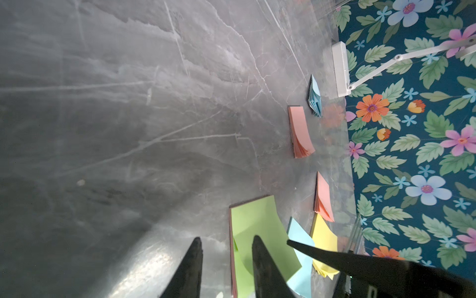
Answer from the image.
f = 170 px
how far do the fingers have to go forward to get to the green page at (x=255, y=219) 6.6 cm
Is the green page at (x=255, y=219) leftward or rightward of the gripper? Right
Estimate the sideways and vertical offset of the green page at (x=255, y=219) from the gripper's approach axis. Right by 2.7 cm and down by 5.6 cm
